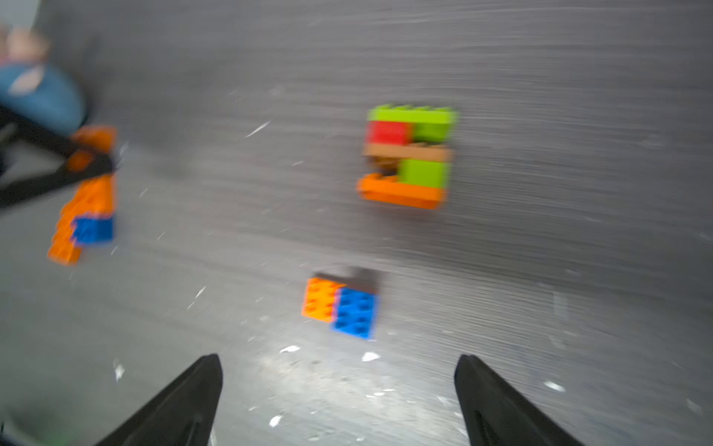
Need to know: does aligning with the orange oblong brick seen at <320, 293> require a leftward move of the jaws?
Yes.
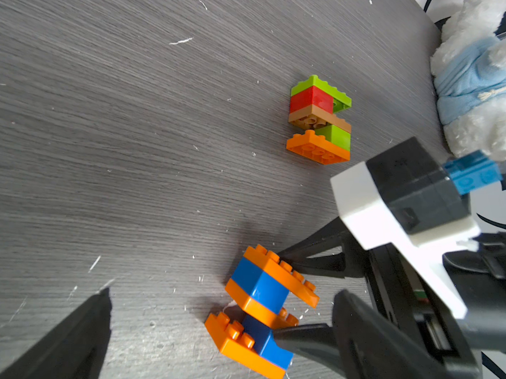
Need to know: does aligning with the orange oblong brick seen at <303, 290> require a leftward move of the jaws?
No.
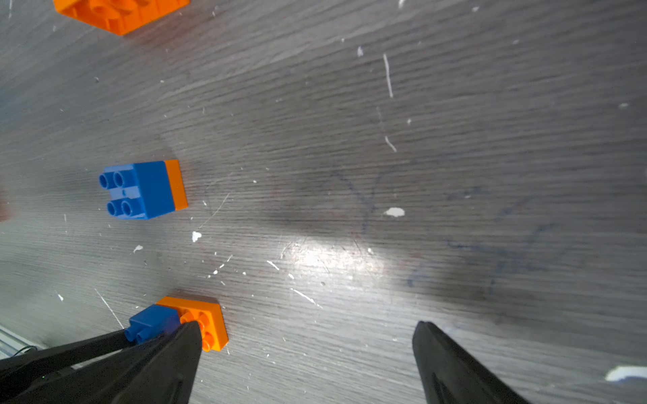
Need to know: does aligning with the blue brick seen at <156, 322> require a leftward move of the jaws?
Yes.
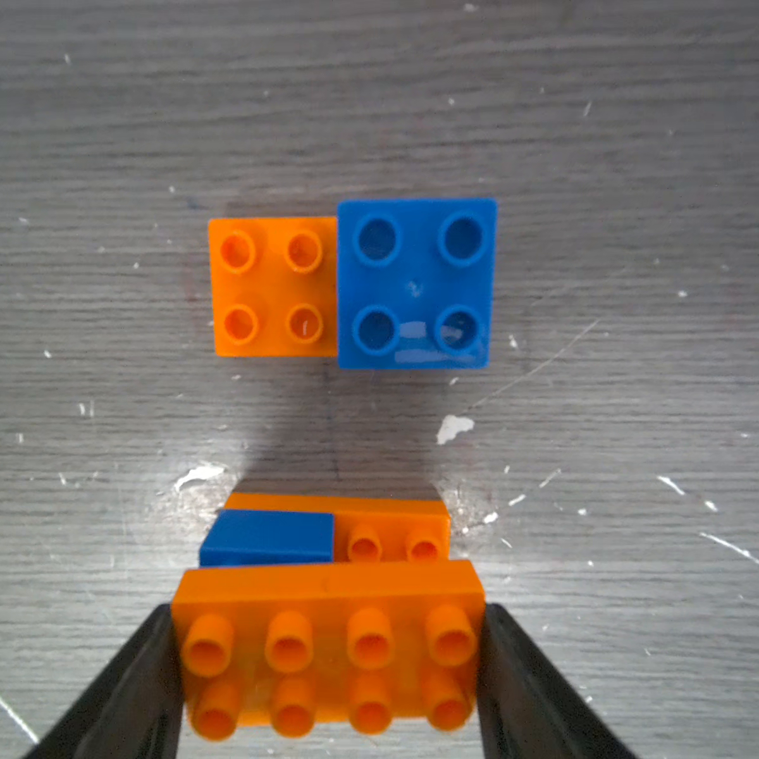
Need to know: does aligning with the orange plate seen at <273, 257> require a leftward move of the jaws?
Yes.
